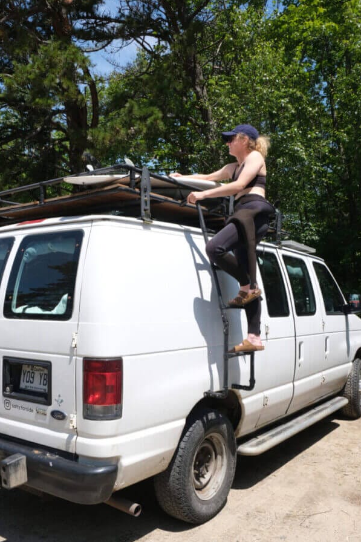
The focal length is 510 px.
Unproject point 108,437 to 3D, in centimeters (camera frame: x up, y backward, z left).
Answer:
(-97, -293, 42)

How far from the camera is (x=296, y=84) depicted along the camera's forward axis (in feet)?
36.2

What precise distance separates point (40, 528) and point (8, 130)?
35.6 ft

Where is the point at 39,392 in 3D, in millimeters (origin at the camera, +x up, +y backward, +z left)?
(-771, -3202, 900)

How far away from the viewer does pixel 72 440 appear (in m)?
3.00

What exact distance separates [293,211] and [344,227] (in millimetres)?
1881

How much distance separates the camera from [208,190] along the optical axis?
3.99 m

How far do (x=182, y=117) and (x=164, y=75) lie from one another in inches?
52.2

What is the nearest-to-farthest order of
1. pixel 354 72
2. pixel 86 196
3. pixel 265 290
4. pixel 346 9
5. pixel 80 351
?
1. pixel 80 351
2. pixel 86 196
3. pixel 265 290
4. pixel 354 72
5. pixel 346 9

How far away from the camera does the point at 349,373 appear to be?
6.65m

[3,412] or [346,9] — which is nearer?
[3,412]

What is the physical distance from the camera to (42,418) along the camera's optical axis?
3.15m

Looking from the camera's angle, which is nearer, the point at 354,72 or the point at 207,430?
the point at 207,430

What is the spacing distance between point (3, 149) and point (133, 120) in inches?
142

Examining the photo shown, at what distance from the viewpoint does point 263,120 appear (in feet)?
31.8

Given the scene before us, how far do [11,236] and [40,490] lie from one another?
1.77m

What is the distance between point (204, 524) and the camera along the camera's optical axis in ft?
12.2

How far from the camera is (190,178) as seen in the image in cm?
418

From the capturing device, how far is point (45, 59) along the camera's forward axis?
922 cm

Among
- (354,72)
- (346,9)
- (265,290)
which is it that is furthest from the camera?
(346,9)

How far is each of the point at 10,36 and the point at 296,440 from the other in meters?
8.74

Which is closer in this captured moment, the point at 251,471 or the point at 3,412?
the point at 3,412

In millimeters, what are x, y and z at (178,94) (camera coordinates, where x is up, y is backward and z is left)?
(4032, -11678, 42)
